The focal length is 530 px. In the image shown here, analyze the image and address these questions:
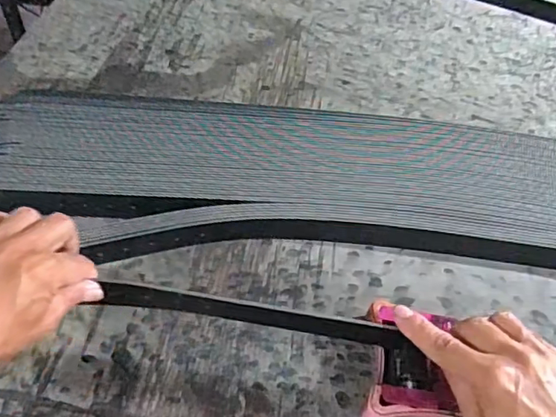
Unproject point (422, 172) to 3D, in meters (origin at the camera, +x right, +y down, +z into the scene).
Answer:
(0.161, -0.040, 0.593)

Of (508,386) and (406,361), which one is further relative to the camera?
(406,361)

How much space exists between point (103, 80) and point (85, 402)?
17.54 inches

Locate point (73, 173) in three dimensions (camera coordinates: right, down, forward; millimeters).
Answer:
(-212, -36, 547)

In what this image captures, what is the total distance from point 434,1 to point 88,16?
562mm

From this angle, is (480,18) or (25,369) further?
(480,18)

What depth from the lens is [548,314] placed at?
0.518 meters

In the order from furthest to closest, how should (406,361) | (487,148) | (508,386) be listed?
(487,148) > (406,361) > (508,386)

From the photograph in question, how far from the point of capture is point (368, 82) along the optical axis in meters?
0.738

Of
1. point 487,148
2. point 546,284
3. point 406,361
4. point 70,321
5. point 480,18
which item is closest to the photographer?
point 406,361

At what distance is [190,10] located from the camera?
84.8 centimetres

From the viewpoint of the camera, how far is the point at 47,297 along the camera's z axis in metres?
0.356

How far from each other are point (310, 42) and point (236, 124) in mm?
250

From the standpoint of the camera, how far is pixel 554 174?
1.942ft

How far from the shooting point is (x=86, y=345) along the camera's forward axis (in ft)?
1.535

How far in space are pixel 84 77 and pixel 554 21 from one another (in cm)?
74.2

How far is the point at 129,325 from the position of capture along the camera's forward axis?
19.07 inches

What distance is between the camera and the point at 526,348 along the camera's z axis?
0.369 m

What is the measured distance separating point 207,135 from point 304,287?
0.692 feet

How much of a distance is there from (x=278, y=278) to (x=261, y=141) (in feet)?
0.548

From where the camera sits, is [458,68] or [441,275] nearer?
[441,275]

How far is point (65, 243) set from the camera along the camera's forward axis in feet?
1.289

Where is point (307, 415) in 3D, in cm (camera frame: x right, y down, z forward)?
(2.4, 17.0, 44.3)
